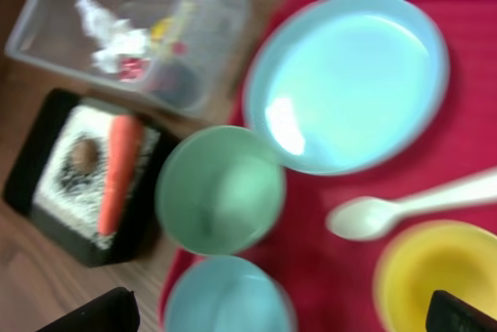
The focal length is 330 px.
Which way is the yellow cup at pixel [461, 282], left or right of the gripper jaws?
right
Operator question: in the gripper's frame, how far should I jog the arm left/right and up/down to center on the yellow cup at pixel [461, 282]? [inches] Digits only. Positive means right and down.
+5.1, +3.5
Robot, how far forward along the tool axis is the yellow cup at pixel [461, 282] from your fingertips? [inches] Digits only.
4.4
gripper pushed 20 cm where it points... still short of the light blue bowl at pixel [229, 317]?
no
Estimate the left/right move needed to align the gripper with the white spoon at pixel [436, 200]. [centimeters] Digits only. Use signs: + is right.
+12.1
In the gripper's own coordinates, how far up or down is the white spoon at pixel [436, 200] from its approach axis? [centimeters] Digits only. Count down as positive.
+4.7
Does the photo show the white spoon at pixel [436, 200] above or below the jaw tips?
above
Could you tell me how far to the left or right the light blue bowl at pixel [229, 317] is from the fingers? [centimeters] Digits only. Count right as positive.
-4.8
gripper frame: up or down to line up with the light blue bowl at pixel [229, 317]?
down
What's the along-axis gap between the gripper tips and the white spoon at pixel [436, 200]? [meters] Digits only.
0.157
